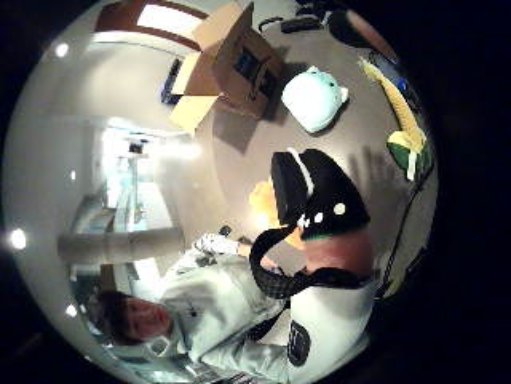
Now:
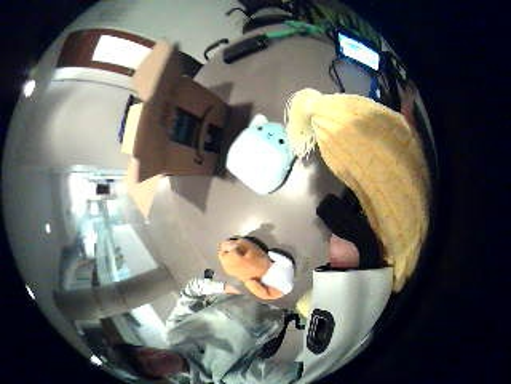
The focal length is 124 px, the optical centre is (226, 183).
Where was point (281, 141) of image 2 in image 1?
[332, 84]
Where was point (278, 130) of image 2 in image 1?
[330, 77]
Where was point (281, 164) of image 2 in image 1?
[332, 101]
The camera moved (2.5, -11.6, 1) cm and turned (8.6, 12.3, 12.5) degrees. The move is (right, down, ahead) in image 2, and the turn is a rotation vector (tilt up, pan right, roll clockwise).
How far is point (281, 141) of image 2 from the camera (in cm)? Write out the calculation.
In image 1: (332, 84)
Lens distortion: too large to triangulate
Depth ≈ 18.6 cm
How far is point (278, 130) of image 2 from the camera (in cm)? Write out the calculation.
In image 1: (330, 77)
Lens distortion: too large to triangulate
Depth ≈ 19.0 cm
